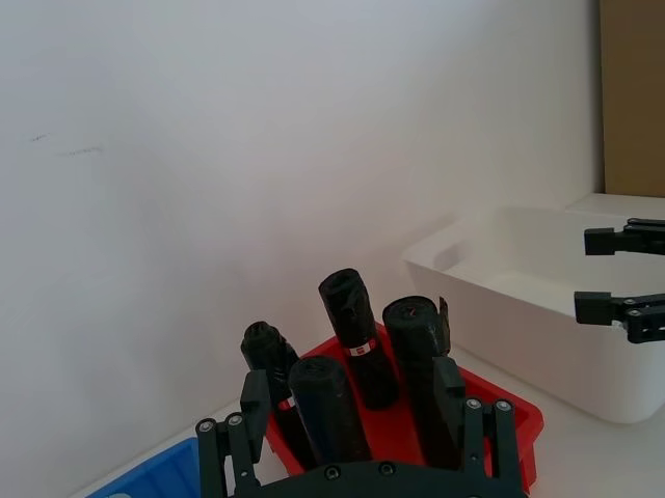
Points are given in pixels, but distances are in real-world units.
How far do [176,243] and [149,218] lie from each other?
0.040 meters

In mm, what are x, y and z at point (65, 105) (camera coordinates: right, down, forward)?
(-265, -136, 400)

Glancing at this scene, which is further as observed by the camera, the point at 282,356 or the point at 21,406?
the point at 21,406

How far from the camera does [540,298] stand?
1.836 ft

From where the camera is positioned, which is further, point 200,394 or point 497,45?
point 497,45

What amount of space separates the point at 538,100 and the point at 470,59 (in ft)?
0.601

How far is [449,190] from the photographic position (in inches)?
26.28

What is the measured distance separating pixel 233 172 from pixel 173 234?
101 millimetres

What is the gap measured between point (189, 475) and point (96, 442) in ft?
0.491

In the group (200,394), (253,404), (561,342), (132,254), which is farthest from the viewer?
(200,394)

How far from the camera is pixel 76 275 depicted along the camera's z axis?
42.8 centimetres

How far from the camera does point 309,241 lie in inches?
21.94

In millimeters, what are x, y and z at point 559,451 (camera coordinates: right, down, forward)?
(196, 182, 354)

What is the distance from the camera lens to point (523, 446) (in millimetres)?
291

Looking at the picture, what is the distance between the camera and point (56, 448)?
44.4cm

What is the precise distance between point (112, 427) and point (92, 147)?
0.317 m

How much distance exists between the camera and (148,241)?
45.7 centimetres

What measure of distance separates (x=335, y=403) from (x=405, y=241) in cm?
39.4

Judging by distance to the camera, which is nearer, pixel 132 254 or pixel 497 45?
pixel 132 254

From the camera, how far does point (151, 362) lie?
0.480 metres

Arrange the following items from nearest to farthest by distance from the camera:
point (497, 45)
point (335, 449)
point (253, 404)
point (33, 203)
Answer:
1. point (253, 404)
2. point (335, 449)
3. point (33, 203)
4. point (497, 45)

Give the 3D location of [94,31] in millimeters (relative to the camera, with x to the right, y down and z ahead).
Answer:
(-238, -210, 401)

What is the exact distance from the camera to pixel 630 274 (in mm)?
473
